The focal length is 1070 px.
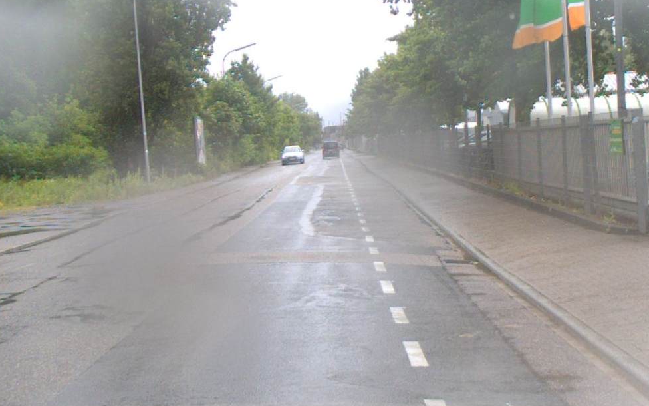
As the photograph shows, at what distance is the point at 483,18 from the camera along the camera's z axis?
1072 inches

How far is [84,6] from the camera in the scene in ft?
199

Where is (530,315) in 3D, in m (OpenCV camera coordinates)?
(1.99, 1.03, 10.32)

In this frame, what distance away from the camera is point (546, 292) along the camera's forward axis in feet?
37.4

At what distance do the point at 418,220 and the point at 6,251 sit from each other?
8.39 meters

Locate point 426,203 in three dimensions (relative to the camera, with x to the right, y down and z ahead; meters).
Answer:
(2.67, 0.03, 27.92)

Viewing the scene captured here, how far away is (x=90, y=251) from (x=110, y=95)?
140 feet

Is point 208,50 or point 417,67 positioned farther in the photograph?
point 208,50

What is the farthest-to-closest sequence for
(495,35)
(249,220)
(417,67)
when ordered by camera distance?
(417,67), (495,35), (249,220)

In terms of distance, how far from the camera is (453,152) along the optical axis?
39.0 m

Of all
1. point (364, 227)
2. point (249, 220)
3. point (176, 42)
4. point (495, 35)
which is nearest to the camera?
point (364, 227)

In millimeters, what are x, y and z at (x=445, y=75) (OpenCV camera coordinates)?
(4027, -4032, 35365)

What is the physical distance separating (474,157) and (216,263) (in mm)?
19883

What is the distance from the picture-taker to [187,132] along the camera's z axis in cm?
6389

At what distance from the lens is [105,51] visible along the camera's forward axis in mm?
60454

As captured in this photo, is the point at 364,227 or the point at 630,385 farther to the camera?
the point at 364,227

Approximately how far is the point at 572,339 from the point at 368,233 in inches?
406

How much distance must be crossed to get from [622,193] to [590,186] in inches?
37.0

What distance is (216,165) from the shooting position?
68400 mm

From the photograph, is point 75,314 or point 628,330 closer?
point 628,330

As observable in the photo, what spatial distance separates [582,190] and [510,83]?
29.8ft

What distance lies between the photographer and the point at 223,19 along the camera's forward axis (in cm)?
6253

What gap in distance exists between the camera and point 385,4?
28319 mm
